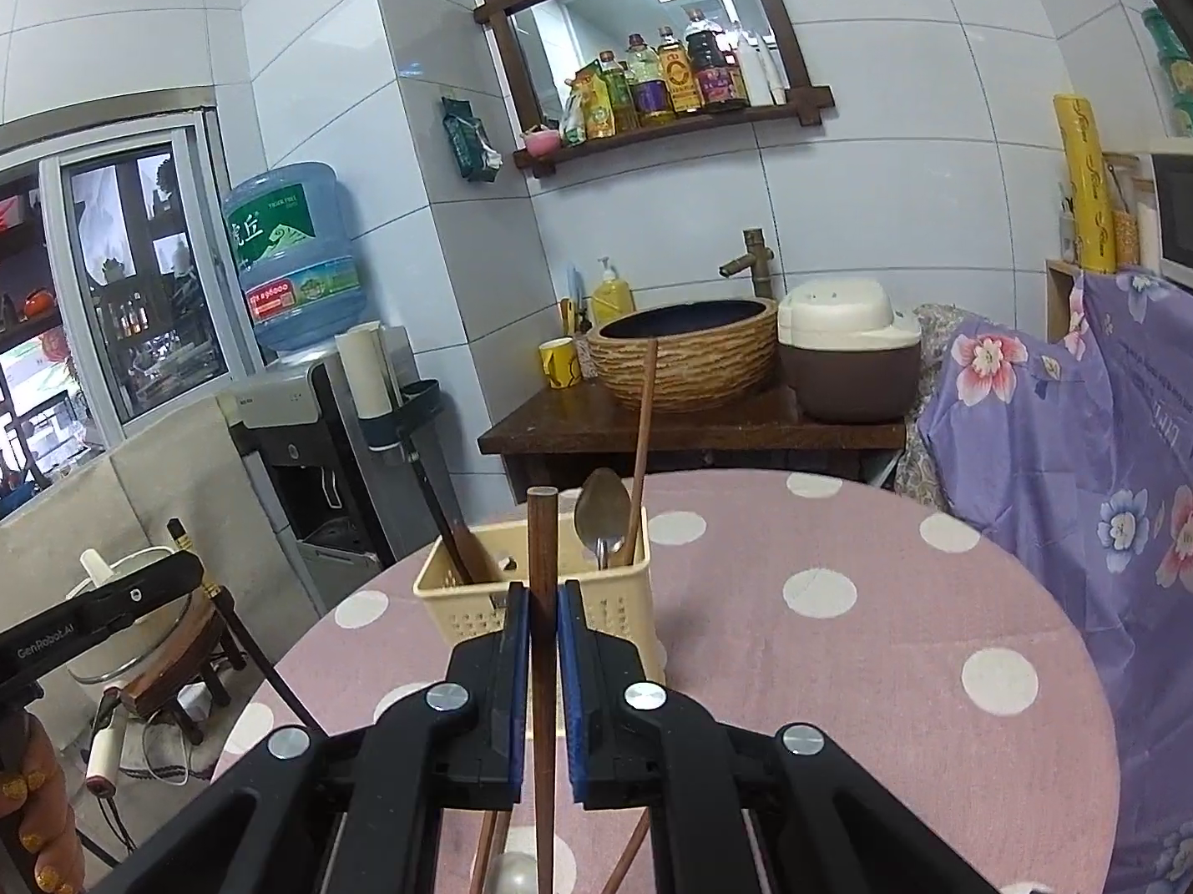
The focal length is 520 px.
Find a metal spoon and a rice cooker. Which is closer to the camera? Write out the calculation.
Metal spoon: at (604, 502), depth ~ 32.3 cm
Rice cooker: at (849, 351), depth ~ 60.5 cm
Compare the depths: 32.3 < 60.5
Closer: metal spoon
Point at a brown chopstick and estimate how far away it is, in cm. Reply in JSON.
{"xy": [543, 502], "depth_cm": 12.2}
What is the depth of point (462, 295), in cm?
100.9
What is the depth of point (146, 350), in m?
0.909
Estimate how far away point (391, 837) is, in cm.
4.7
